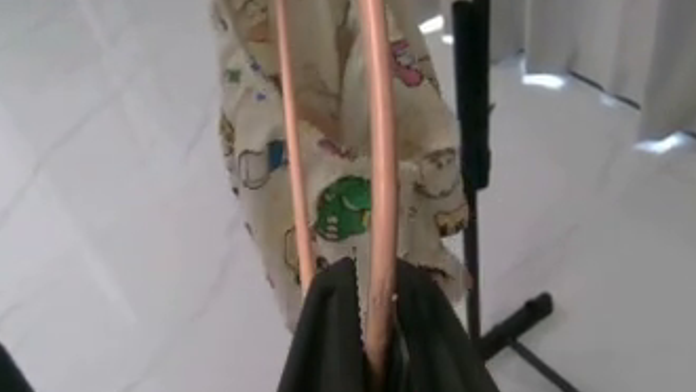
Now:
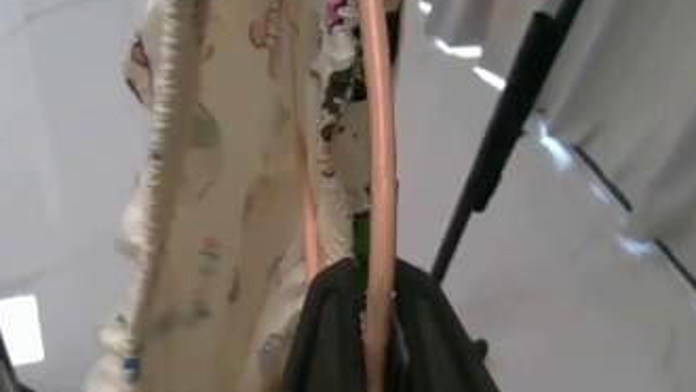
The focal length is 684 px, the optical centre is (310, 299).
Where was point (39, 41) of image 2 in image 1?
[51, 182]
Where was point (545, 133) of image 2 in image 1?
[525, 73]
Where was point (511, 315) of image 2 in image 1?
[563, 256]
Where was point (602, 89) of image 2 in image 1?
[568, 9]
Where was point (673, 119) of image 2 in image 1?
[646, 11]
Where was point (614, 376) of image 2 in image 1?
[685, 277]
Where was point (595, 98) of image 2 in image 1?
[566, 19]
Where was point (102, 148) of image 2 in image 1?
[139, 255]
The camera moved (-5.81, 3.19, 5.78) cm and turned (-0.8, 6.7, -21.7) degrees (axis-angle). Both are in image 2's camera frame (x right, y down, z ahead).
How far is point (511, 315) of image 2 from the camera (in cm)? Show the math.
In image 1: (563, 256)
Lens distortion: small
With the camera's turn undone = (563, 256) rotated by (0.8, -6.7, 21.7) degrees = (477, 327)
Parallax in x = 477 − 511 = -34 px
Pixels from centre = 477 − 310 = 167 px
Depth = (focal length × move right − pixels from centre × move ahead) / parallax = (684 × (-5.81) − 167 × 5.78) / (-34) = (-3974.04 − 965.26) / (-34) = -4939.3 / (-34) = 145.3 cm
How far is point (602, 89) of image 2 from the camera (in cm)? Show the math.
In image 1: (568, 9)
Lens distortion: small
With the camera's turn undone = (568, 9) rotated by (0.8, -6.7, 21.7) degrees = (569, 108)
Parallax in x = 569 − 602 = -33 px
Pixels from centre = 569 − 310 = 259 px
Depth = (focal length × move right − pixels from centre × move ahead) / parallax = (684 × (-5.81) − 259 × 5.78) / (-33) = (-3974.04 − 1497.02) / (-33) = -5471.06 / (-33) = 165.8 cm
